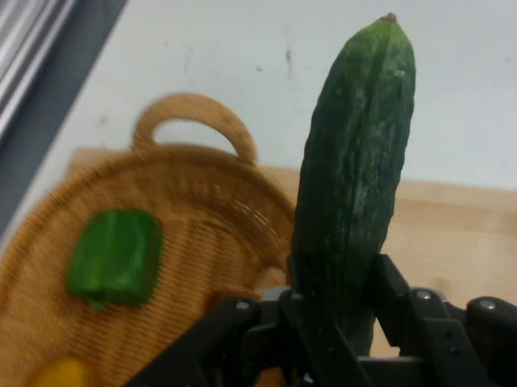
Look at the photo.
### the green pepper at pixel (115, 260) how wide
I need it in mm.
Around 69 mm across.

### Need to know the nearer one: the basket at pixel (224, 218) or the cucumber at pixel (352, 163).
The cucumber sits closer.

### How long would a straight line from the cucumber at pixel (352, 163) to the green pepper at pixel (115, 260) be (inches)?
roughly 11.0 in

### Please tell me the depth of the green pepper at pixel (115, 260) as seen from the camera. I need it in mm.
Looks like 385 mm.

